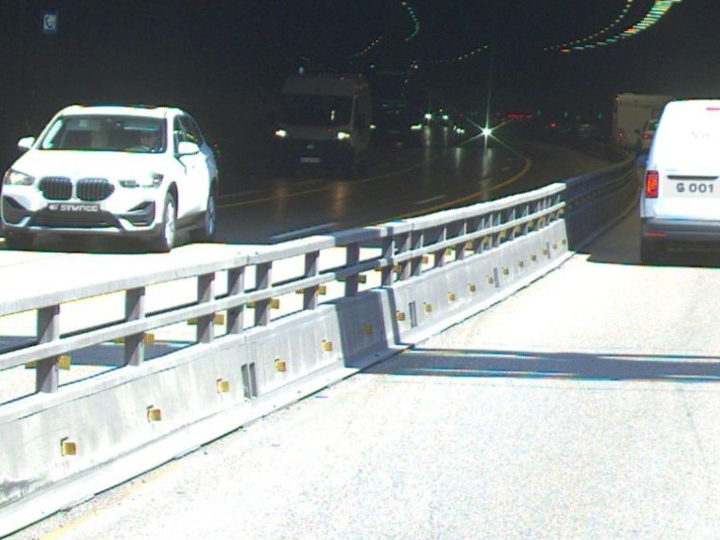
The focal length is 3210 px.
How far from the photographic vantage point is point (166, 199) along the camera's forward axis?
117 feet

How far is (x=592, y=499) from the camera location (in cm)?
1372

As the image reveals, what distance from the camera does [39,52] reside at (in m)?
73.8

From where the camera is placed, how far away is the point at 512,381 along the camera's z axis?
782 inches

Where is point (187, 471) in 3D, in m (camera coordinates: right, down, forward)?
(-0.76, 0.88, 14.25)

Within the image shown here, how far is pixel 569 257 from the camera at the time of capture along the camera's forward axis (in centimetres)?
3339

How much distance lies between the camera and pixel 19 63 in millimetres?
71706

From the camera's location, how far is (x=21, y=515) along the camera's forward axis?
11.8 m

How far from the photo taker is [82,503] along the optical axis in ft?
41.3

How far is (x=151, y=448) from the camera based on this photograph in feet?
45.4
